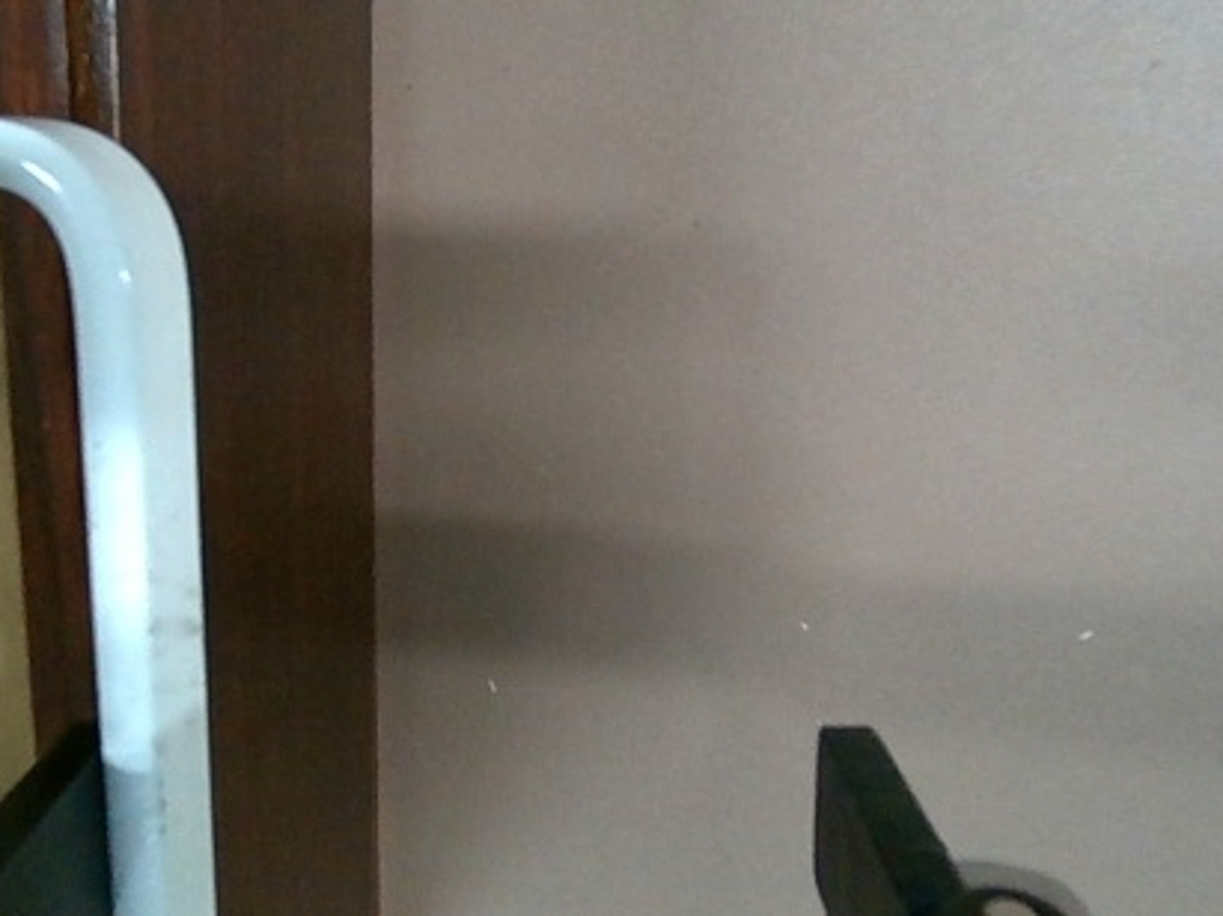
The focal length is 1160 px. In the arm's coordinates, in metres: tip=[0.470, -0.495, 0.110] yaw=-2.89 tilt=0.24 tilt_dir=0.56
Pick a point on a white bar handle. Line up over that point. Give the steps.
White bar handle: at (108, 215)
Where the gripper would land: (622, 529)
Gap right in the picture ≈ -0.026 m
Gap up in the picture ≈ 0.083 m
Picture right, in the arm's axes = (cos(yaw), sin(yaw)) = (cos(-2.89), sin(-2.89)) = (-0.969, -0.249)
Picture up, in the arm's axes = (-sin(yaw), cos(yaw)) = (0.249, -0.969)
Move = gap right · picture right + gap up · picture up = -0.026 · (-0.969, -0.249) + 0.083 · (0.249, -0.969) = (0.046, -0.074) m
Goal = tip + move = (0.470, -0.495) + (0.046, -0.074) = (0.516, -0.569) m
Distance to move = √(0.046² + (-0.074)²) = 0.087 m
Lined up already (within 0.02 m)? 0.087 ≥ 0.02, so no
